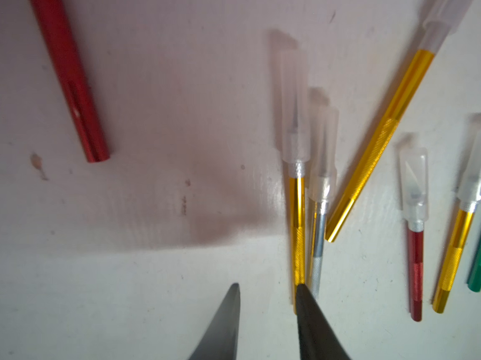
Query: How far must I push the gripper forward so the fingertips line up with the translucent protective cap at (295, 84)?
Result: 3.2 centimetres
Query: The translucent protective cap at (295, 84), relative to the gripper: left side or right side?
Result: right
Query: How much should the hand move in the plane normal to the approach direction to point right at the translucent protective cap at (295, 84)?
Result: 1.1 centimetres right, then 8.1 centimetres up
